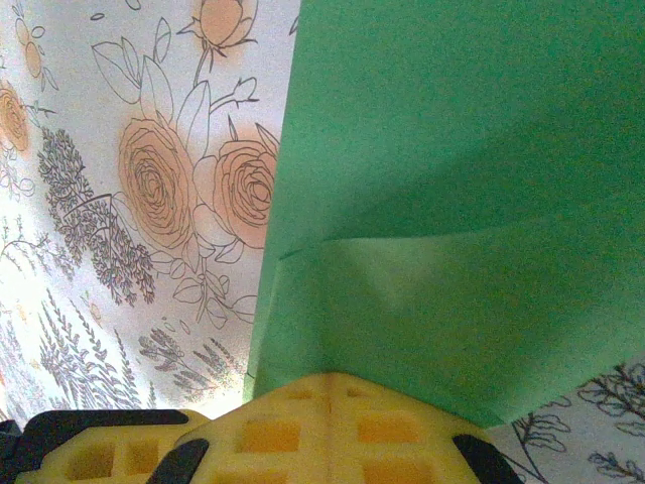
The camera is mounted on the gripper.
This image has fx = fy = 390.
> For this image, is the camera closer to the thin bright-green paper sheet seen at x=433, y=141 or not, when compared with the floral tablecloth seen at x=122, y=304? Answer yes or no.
yes
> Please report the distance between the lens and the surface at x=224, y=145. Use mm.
93 mm
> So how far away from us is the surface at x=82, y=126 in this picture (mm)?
133 mm
